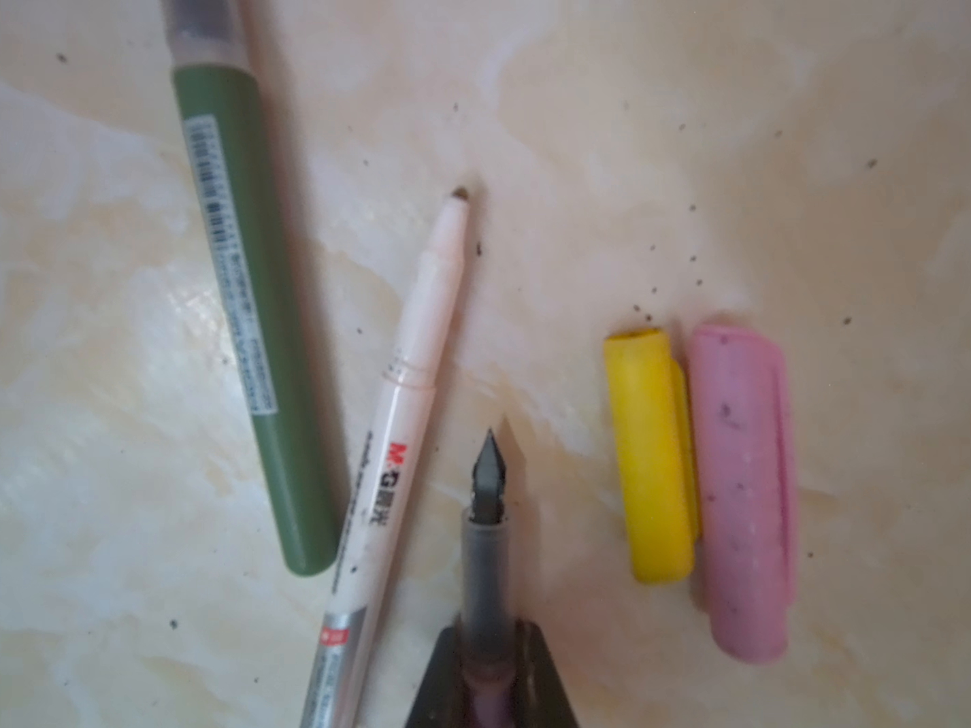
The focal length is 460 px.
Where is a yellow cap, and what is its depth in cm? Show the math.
Pixel: (646, 381)
Edge pixels: (640, 330), (672, 580)
Apparent size = √((672 - 640)² + (580 - 330)²) = 252 px
Real size ≈ 4.1 cm
Distance = focal length · real size / apparent size = 460 · 4.1 / 252 = 7.5 cm
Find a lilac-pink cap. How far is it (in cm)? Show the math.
Pixel: (736, 361)
Edge pixels: (734, 327), (760, 662)
Apparent size = √((760 - 734)² + (662 - 327)²) = 336 px
Real size ≈ 5.7 cm
Distance = focal length · real size / apparent size = 460 · 5.7 / 336 = 7.8 cm
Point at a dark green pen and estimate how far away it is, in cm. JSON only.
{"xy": [219, 100], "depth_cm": 6.7}
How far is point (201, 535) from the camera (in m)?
0.093
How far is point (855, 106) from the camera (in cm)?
7.5
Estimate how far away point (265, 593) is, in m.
0.096
